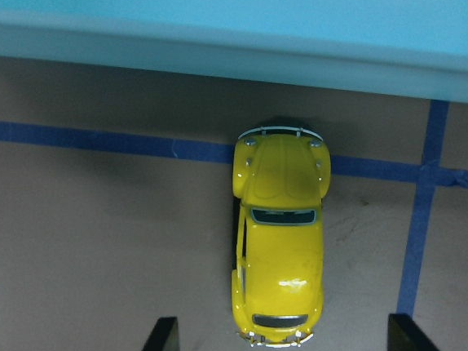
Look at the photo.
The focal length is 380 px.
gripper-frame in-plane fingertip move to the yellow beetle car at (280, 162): right 1 millimeter and up 70 millimeters
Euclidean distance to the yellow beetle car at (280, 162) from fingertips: 74 millimeters
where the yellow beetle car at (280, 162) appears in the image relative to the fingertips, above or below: above
